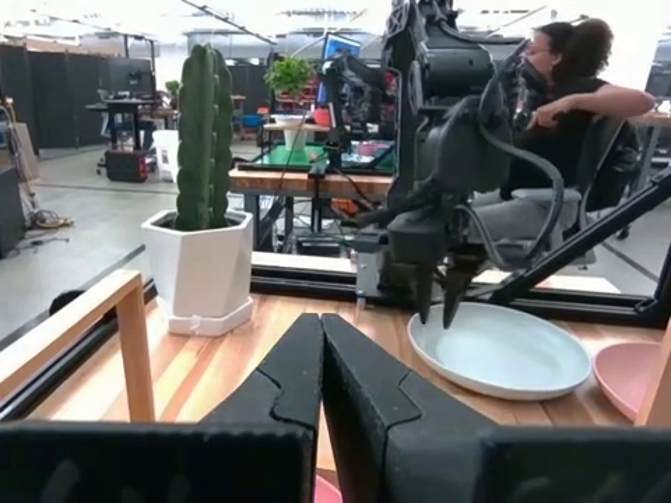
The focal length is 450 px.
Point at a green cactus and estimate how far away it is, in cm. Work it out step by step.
Position in the image: (203, 102)
Endpoints: (202, 230), (208, 47)
Apparent size = √((208 − 202)² + (230 − 47)²) = 183 px
Physical size ≈ 21.0 cm
Depth = focal length × physical size / apparent size = 450 × 21.0 / 183 = 51.6 cm
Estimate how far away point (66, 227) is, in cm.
355.3
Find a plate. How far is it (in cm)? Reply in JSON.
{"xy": [505, 354], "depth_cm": 54.5}
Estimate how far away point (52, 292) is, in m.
2.44
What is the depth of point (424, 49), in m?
0.46
